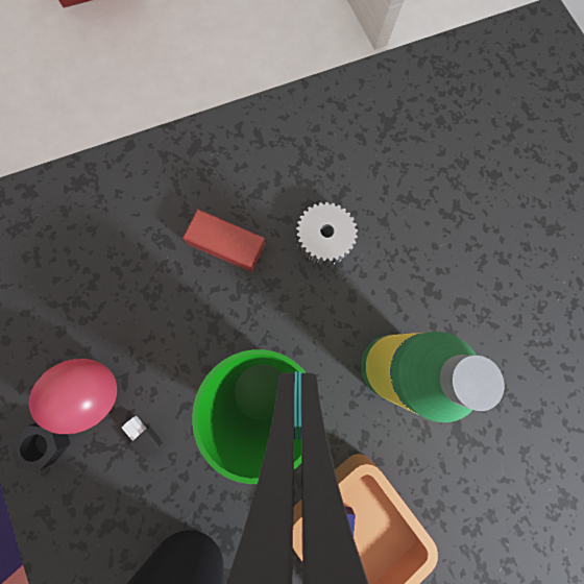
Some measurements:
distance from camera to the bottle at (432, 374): 187 mm.
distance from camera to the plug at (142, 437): 256 mm.
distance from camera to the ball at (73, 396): 220 mm.
